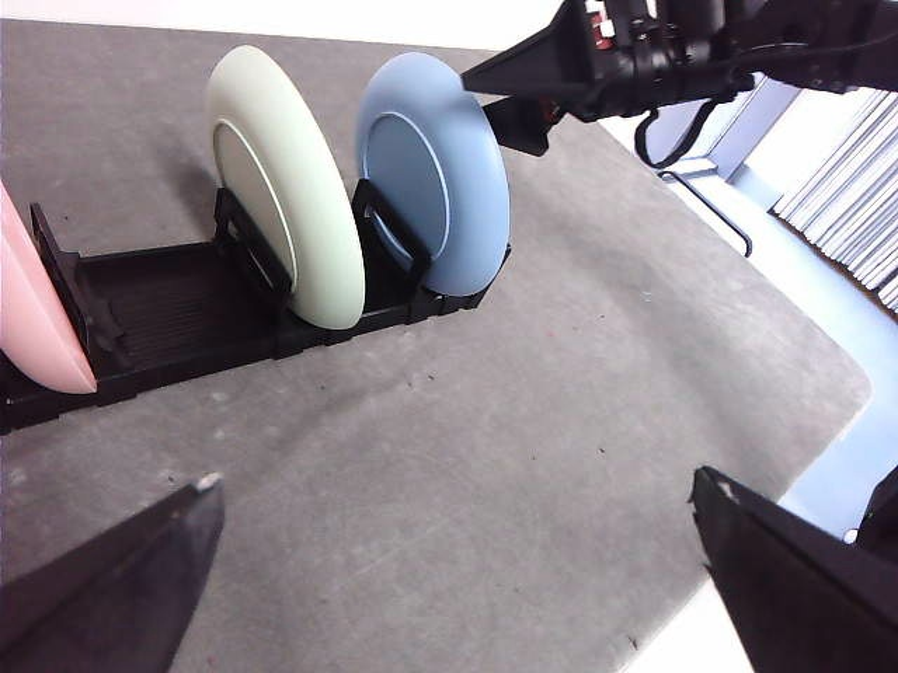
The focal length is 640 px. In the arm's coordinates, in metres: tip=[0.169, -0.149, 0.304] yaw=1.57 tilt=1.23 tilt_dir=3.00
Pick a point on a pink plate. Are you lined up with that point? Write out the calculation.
Pink plate: at (38, 340)
Where the gripper would land, going straight down: below the picture
Error right in the picture ~ -0.150 m
Error up in the picture ~ 0.149 m
Picture right, in the arm's axes = (cos(yaw), sin(yaw)) = (cos(1.57), sin(1.57)) = (0.001, 1.000)
Picture up, in the arm's axes = (-sin(yaw), cos(yaw)) = (-1.000, 0.001)
Move = error right * picture right + error up * picture up = -0.150 * (0.001, 1.000) + 0.149 * (-1.000, 0.001) = (-0.149, -0.150) m
Goal = tip + move = (0.169, -0.149) + (-0.149, -0.150) = (0.020, -0.299) m
Length of the move = sqrt((-0.149)**2 + (-0.150)**2) = 0.211 m
Lined up (within 0.02 m)? 0.211 >= 0.02, so no
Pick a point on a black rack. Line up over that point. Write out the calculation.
Black rack: at (163, 316)
Where the gripper would land, going straight down: below the picture
Error right in the picture ~ -0.134 m
Error up in the picture ~ 0.289 m
Picture right, in the arm's axes = (cos(yaw), sin(yaw)) = (cos(1.57), sin(1.57)) = (0.001, 1.000)
Picture up, in the arm's axes = (-sin(yaw), cos(yaw)) = (-1.000, 0.001)
Move = error right * picture right + error up * picture up = -0.134 * (0.001, 1.000) + 0.289 * (-1.000, 0.001) = (-0.289, -0.134) m
Goal = tip + move = (0.169, -0.149) + (-0.289, -0.134) = (-0.120, -0.283) m
Length of the move = sqrt((-0.289)**2 + (-0.134)**2) = 0.319 m
Lined up before the move (within 0.02 m)? 0.319 >= 0.02, so no
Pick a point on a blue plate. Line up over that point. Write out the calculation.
Blue plate: at (425, 140)
Where the gripper would land, going straight down: below the picture
Error right in the picture ~ 0.011 m
Error up in the picture ~ 0.362 m
Picture right, in the arm's axes = (cos(yaw), sin(yaw)) = (cos(1.57), sin(1.57)) = (0.001, 1.000)
Picture up, in the arm's axes = (-sin(yaw), cos(yaw)) = (-1.000, 0.001)
Move = error right * picture right + error up * picture up = 0.011 * (0.001, 1.000) + 0.362 * (-1.000, 0.001) = (-0.362, 0.011) m
Goal = tip + move = (0.169, -0.149) + (-0.362, 0.011) = (-0.193, -0.138) m
Length of the move = sqrt((-0.362)**2 + 0.011**2) = 0.362 m
Lined up before the move (within 0.02 m)? 0.362 >= 0.02, so no
